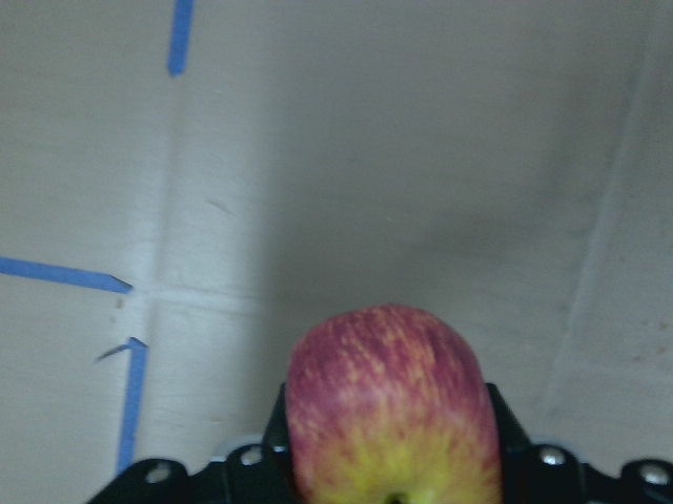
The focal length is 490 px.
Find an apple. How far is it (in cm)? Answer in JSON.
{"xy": [391, 420], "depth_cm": 11.1}
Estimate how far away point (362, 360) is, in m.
0.119
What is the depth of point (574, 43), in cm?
24.8
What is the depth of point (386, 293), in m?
0.280
